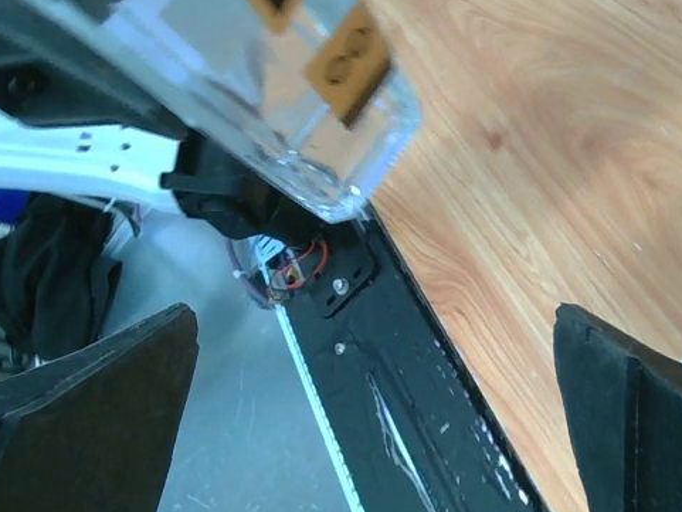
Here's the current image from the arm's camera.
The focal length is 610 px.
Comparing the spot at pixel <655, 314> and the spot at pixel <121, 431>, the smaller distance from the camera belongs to the spot at pixel <121, 431>.
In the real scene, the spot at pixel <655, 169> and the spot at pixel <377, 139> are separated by 0.229 m, point to point.
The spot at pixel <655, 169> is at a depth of 0.358 m.
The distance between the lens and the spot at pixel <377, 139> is 0.219 m.
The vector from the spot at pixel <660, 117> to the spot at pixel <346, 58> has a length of 0.271 m.
